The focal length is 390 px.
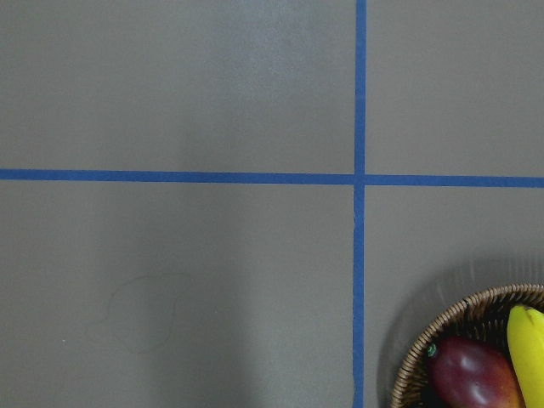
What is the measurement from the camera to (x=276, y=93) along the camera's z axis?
1.221 ft

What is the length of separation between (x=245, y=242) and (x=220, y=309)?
66 mm

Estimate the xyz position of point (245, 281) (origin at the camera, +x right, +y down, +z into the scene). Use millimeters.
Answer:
(-25, 73, 364)

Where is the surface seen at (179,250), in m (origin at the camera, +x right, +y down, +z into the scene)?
(-0.086, 0.044, 0.364)

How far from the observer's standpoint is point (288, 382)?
359 millimetres

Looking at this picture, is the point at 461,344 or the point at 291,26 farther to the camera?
the point at 291,26

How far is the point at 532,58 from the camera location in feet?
1.231

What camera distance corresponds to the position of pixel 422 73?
37.4 centimetres

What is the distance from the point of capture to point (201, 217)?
0.366 metres

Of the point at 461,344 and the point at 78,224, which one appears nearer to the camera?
the point at 461,344

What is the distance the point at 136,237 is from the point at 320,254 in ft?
0.563

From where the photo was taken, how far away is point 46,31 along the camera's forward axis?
37.3 cm

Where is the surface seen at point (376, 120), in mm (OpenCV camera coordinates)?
(98, -78, 372)

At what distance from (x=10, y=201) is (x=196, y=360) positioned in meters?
0.229

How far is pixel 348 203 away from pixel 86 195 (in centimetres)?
24.6

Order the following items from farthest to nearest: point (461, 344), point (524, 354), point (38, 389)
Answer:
point (38, 389) > point (461, 344) > point (524, 354)

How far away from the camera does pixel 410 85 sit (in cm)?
37.3

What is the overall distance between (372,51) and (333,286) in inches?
8.92

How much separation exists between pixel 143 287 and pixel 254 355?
120 millimetres

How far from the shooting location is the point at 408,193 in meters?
0.369

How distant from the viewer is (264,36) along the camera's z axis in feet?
1.230

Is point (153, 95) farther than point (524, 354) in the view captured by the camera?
Yes

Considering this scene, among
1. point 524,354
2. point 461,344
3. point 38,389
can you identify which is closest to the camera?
point 524,354
